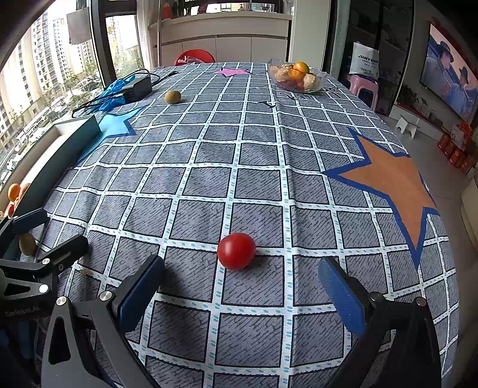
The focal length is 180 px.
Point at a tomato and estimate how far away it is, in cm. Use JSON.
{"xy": [237, 251], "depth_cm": 10.0}
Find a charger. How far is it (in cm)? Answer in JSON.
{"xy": [138, 87], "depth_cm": 28.3}
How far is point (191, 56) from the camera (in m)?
0.965
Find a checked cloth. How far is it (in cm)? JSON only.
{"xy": [257, 155], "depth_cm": 17.3}
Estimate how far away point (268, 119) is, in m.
0.221
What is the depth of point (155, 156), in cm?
17.7
